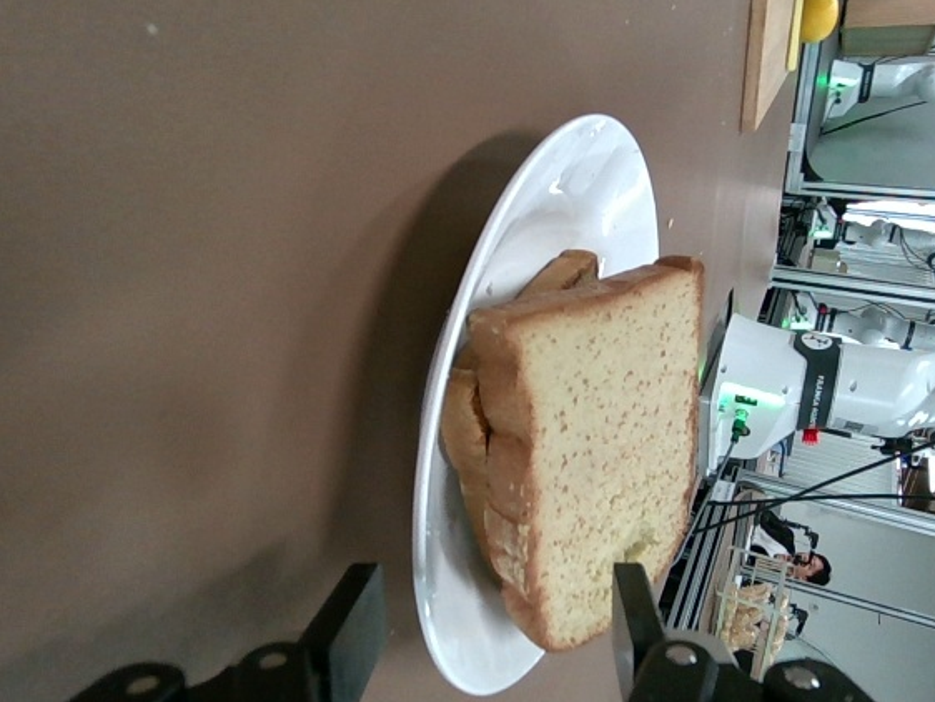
- Compared with the plate at (578, 193), is the gripper farther left?
A. Yes
B. No
- A.
- Using the plate at (578, 193) as the origin, is the bread at (586, 368) up or down along the image's vertical axis?
A. up
B. down
- B.
- State whether the gripper appears to the left or right of the bread at (586, 368) in the photo.
A. right
B. left
- B.
